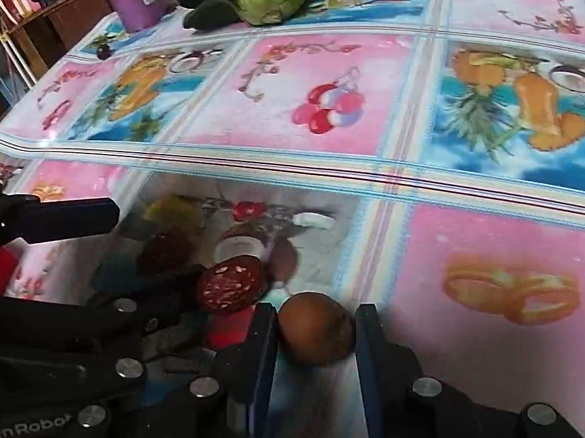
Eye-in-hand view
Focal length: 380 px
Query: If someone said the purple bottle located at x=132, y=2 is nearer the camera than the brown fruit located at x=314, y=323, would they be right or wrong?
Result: wrong
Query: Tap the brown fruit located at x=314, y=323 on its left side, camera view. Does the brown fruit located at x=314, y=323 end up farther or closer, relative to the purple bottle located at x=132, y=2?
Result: farther
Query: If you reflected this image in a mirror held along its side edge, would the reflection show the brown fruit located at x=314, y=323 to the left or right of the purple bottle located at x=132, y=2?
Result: left
